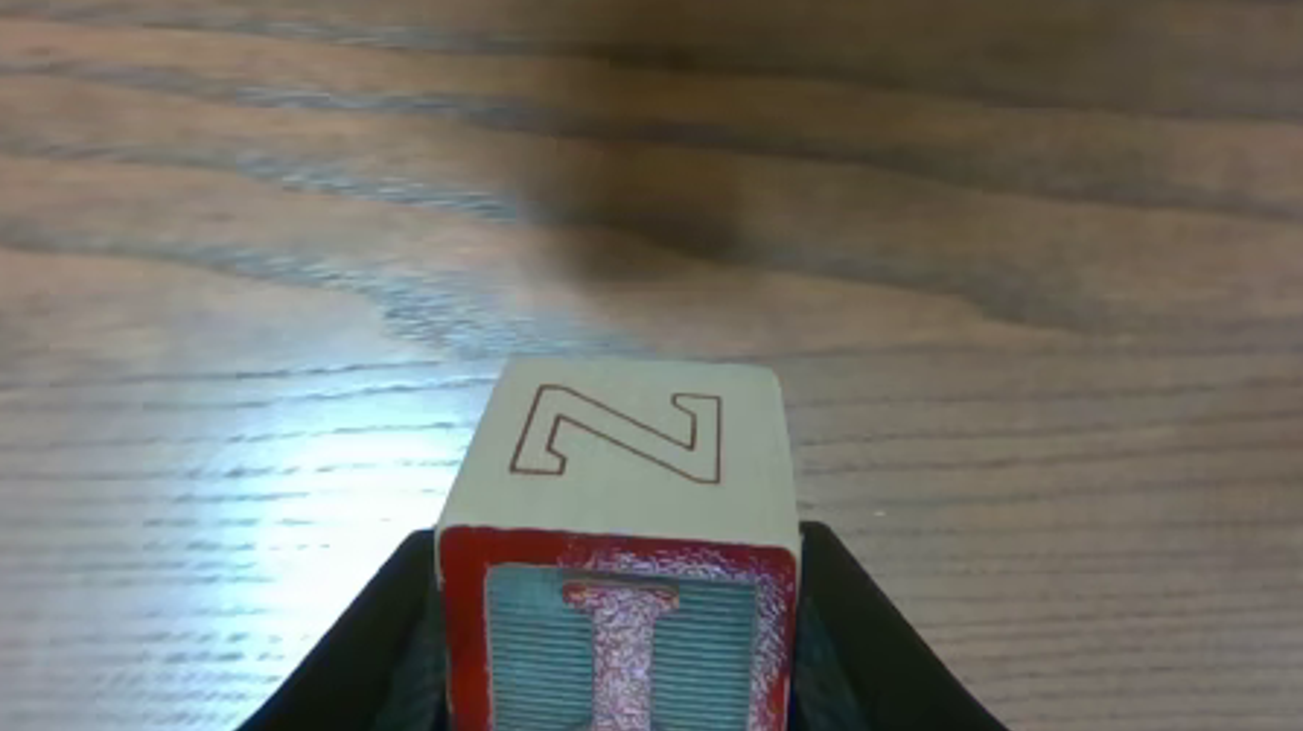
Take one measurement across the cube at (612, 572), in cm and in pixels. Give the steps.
Real size ≈ 2.9 cm
Edge pixels: (438, 572), (797, 572)
Apparent size = 797 - 438 = 359 px
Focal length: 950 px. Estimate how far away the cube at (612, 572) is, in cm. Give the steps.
Depth = focal length * real size / apparent size = 950 * 2.9 / 359 = 7.7 cm
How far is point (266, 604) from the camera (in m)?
0.156
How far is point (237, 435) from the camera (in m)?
0.151
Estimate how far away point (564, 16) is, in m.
0.141
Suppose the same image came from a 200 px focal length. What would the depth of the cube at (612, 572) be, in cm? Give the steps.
Depth = focal length * real size / apparent size = 200 * 2.9 / 359 = 1.6 cm
